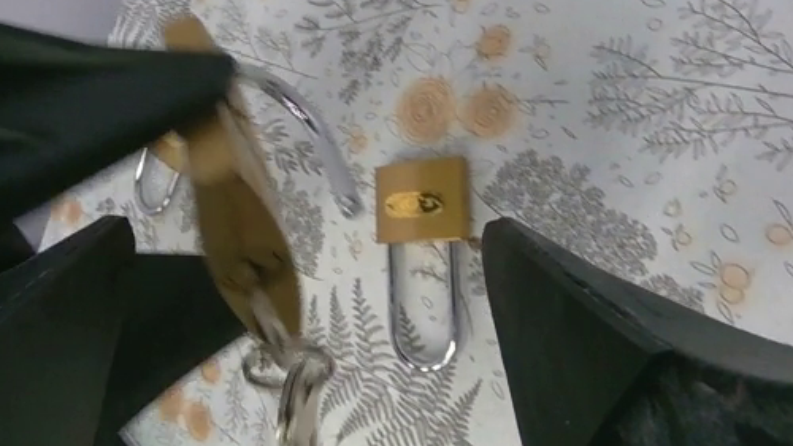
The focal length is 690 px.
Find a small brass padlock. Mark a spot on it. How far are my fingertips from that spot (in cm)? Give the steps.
Where the fingertips would meet: pixel (307, 234), depth: about 14.9 cm
Small brass padlock: pixel (424, 211), depth: about 37.6 cm
Ahead = object depth - fingertip depth = 37.6 - 14.9 = 22.7 cm
Right of the fingertips: about 6.3 cm
Down from the fingertips: about 1.6 cm
Straight-line distance = sqrt(ahead^2 + right^2 + down^2) = sqrt(22.7^2 + 6.3^2 + 1.6^2) = 23.6 cm
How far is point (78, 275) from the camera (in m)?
0.117
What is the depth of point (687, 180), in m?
0.303
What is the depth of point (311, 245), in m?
0.449
